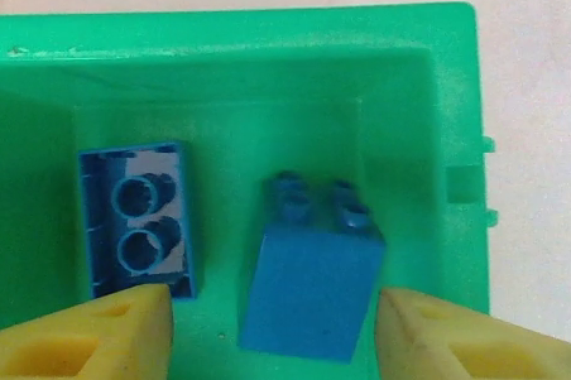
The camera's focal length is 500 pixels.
the blue lego brick @ (318, 261) grip opening ... 3 centimeters
the blue lego brick @ (318, 261) real-world length ... 5 centimeters
the blue lego brick @ (318, 261) depth value ... 13 centimeters
